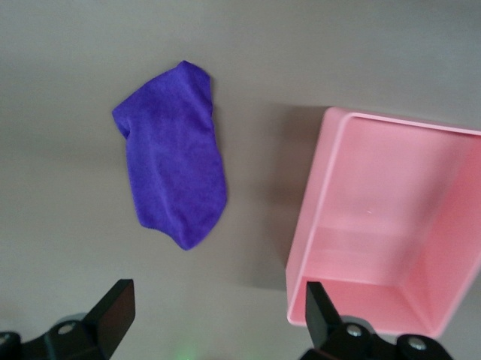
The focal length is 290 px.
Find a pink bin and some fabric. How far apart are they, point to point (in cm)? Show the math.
Pink bin: at (388, 235), depth ≈ 48.6 cm
Fabric: at (164, 123), depth ≈ 39.8 cm
Difference in the image plane ≈ 39.1 cm
Depth difference = 48.6 − 39.8 = 8.8 cm
Straight-line distance = √(difference in the image plane² + depth difference²) = √(39.1² + 8.8²) = 40.1 cm
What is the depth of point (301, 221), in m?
0.449
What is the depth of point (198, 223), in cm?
47.4
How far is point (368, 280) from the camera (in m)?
0.526
